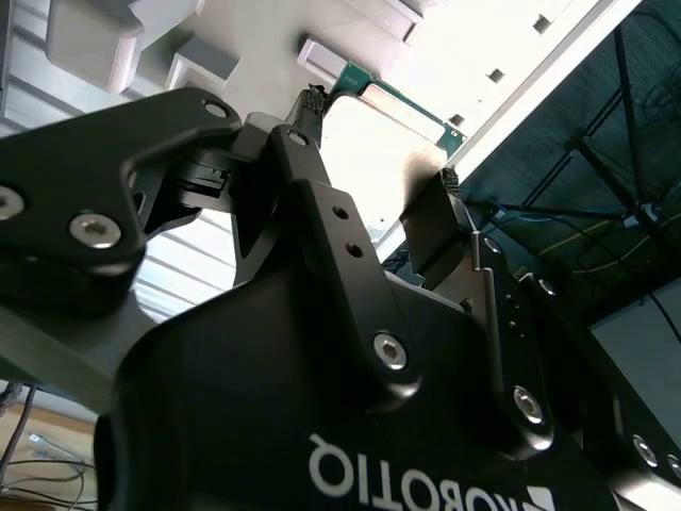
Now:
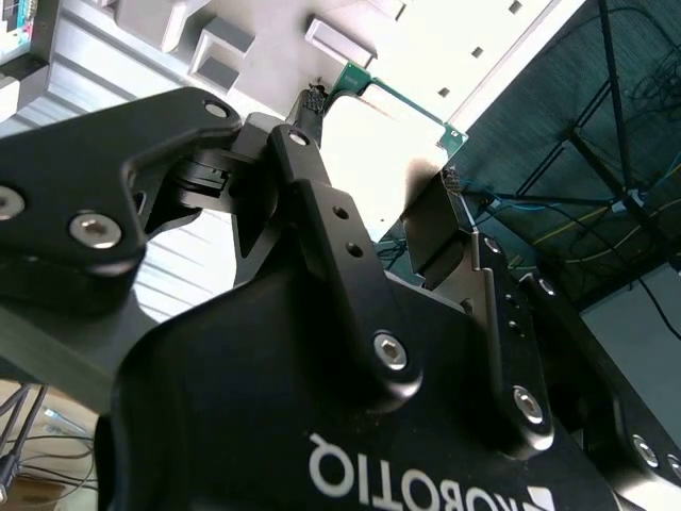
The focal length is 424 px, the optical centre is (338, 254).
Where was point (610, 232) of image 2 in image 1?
[618, 243]
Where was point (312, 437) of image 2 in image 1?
on the gripper
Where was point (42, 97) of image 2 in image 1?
out of view
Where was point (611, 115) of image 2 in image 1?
[622, 124]
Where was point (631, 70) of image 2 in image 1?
[642, 77]
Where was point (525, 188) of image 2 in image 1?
[531, 200]
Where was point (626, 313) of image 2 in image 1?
[636, 330]
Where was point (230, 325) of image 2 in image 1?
on the gripper
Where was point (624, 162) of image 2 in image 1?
[636, 174]
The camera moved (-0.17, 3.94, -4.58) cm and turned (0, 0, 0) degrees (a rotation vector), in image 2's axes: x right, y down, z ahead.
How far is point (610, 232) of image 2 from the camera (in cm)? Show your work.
Same point in image 1: (618, 243)
Lens distortion: small
Corrected for the turn = (618, 243) rotated by (0, 0, 0) degrees = (618, 243)
Shift in y = 243 - 232 = 11 px
Pixels from centre = 243 - 254 = -11 px
Depth = (focal length · move down - pixels from centre · move ahead) / shift = (424 · 3.94 - (-11) · (-4.58)) / 11 = (1670.56 - 50.38) / 11 = 1620.18 / 11 = 147.3 cm
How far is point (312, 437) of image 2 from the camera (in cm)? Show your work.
Same point in image 1: it moves with the camera, so can't triangulate
Estimated depth ≈ 6.1 cm
